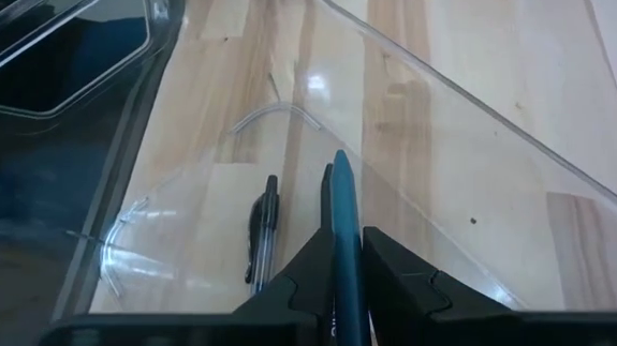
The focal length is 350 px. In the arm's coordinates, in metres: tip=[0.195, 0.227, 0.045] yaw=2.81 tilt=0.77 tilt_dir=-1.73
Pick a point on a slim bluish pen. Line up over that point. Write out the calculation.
Slim bluish pen: pixel (343, 237)
Where the gripper would land: (348, 237)
Gap right in the image ≈ 0.000 m
Gap up in the image ≈ -0.002 m
Image right, in the arm's axes = (cos(yaw), sin(yaw)) = (cos(2.81), sin(2.81)) = (-0.946, 0.326)
Image up, in the arm's axes = (-sin(yaw), cos(yaw)) = (-0.326, -0.946)
Move = gap right × image right + gap up × image up = 0.000 × (-0.946, 0.326) + (-0.002) × (-0.326, -0.946) = (0.001, 0.002) m
New position = tip + move = (0.195, 0.227) + (0.001, 0.002) = (0.196, 0.229) m
Distance to move = √(0.001² + 0.002²) = 0.002 m
Already lined up (within 0.02 m)? 0.002 < 0.02, so yes
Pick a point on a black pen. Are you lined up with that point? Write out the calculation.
Black pen: pixel (260, 230)
Where the gripper would land: (348, 237)
Gap right in the image ≈ -0.049 m
Gap up in the image ≈ 0.018 m
Image right, in the arm's axes = (cos(yaw), sin(yaw)) = (cos(2.81), sin(2.81)) = (-0.946, 0.326)
Image up, in the arm's axes = (-sin(yaw), cos(yaw)) = (-0.326, -0.946)
Move = gap right × image right + gap up × image up = -0.049 × (-0.946, 0.326) + 0.018 × (-0.326, -0.946) = (0.040, -0.033) m
New position = tip + move = (0.195, 0.227) + (0.040, -0.033) = (0.235, 0.194) m
Distance to move = √(0.040² + (-0.033)²) = 0.052 m
Lined up (within 0.02 m)? 0.052 ≥ 0.02, so no
